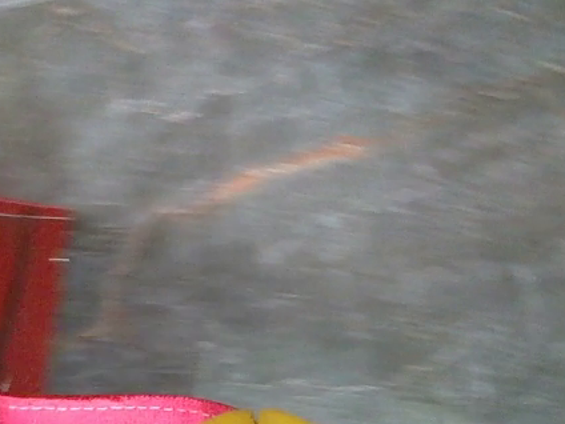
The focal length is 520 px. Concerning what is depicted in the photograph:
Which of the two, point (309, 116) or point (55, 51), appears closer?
point (309, 116)

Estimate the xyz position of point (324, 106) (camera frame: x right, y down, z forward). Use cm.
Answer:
(1.2, -3.1, 15.5)

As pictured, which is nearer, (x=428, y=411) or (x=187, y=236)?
(x=428, y=411)

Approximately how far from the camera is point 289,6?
164mm

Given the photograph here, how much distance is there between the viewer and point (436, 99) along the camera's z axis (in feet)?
0.470

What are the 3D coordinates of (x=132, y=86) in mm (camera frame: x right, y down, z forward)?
(-53, -44, 183)

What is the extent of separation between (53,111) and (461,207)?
0.493ft

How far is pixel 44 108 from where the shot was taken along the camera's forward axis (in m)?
0.198

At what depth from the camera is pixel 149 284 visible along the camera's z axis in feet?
0.556

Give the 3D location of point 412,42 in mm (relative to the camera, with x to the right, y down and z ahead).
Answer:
(36, -47, 148)

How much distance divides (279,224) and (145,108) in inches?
2.57

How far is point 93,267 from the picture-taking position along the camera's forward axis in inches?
7.06

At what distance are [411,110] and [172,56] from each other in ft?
0.274

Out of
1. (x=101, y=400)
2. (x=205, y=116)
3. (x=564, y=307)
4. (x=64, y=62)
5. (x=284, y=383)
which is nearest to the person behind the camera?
(x=101, y=400)

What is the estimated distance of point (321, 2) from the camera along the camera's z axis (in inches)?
6.30

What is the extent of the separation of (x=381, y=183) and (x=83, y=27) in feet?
0.425

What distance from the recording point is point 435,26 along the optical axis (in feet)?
0.479

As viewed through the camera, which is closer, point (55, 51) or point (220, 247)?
point (220, 247)

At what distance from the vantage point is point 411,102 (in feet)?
0.478

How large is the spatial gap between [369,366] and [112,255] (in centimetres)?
9.4

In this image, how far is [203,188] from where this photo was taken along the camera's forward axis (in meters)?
0.167

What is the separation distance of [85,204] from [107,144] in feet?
0.075

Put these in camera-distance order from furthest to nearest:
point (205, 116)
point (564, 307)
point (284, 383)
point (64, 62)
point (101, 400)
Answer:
1. point (64, 62)
2. point (205, 116)
3. point (284, 383)
4. point (564, 307)
5. point (101, 400)
